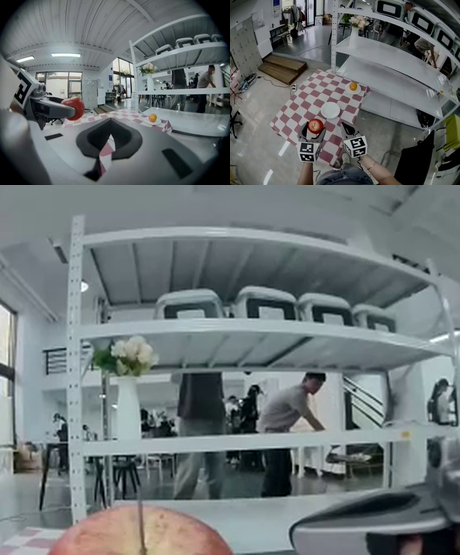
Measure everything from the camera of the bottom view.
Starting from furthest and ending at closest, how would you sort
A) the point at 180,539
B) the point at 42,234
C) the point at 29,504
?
1. the point at 29,504
2. the point at 42,234
3. the point at 180,539

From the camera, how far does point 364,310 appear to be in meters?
1.42

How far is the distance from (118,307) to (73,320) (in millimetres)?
739

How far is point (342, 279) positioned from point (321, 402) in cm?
333.7

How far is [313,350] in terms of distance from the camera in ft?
4.44

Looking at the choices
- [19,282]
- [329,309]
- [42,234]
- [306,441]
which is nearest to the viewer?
[306,441]

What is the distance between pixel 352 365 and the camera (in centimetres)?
175.8

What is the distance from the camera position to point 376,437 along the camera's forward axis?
3.479 ft

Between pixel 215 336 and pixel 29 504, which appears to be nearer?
pixel 215 336

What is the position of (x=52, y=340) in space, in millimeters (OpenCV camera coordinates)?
(-4619, -1060, 5796)

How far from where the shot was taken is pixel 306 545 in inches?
6.22

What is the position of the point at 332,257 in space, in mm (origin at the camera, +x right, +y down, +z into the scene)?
(526, -568, 1318)

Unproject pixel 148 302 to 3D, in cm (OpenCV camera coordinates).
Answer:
(-48.5, -44.0, 156.5)

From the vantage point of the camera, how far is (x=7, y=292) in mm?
4400

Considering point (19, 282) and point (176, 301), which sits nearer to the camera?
point (176, 301)

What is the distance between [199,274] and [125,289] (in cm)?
41.7

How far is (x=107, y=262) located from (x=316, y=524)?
1293 millimetres

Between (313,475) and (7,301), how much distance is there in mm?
7363

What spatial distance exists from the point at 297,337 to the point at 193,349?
47.8 cm

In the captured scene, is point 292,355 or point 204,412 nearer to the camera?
point 292,355

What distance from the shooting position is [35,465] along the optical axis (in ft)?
12.49

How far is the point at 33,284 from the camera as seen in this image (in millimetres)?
4819

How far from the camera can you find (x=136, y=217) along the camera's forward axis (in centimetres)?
177.5
